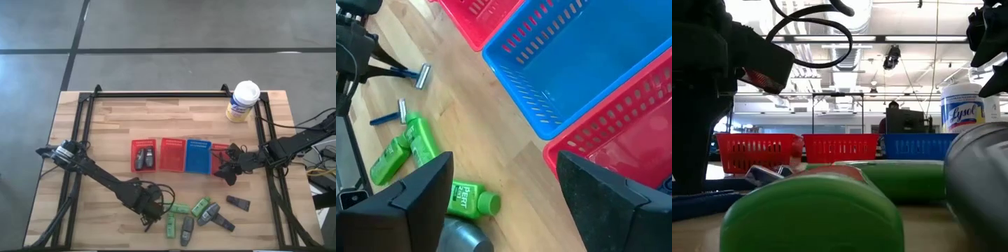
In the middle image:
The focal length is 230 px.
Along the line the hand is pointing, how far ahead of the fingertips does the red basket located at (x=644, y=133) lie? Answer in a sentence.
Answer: Projected onto the approach axis, the distance from the fingertips to the red basket located at (x=644, y=133) comes to 7.1cm.
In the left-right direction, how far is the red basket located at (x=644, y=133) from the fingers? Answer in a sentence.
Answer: I need to move sideways to line up with the red basket located at (x=644, y=133), and the move is 11.5cm right.
